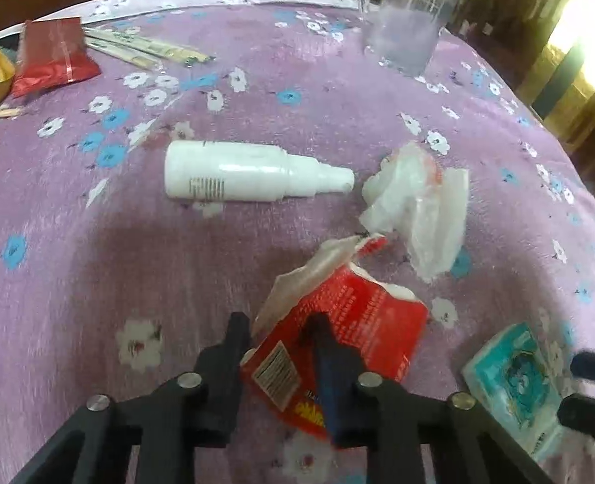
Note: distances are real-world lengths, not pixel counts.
<question>how far apart the spot at column 319, row 86 and the spot at column 177, row 211</question>
<answer>17.2 cm</answer>
<question>Looking from the camera, how much further away is the spot at column 319, row 86 than the spot at column 346, row 188?</question>
<answer>7.7 cm</answer>
<question>Tell me the distance between the spot at column 257, row 151 and the spot at column 113, row 212.</question>
<answer>8.3 cm</answer>
<question>Estimate how far from the lens the spot at column 177, row 211 is.</question>
<answer>15.1 cm</answer>
<question>Who's closer to the camera, the spot at column 456, row 406 or the spot at column 257, row 151?</question>
<answer>the spot at column 456, row 406</answer>
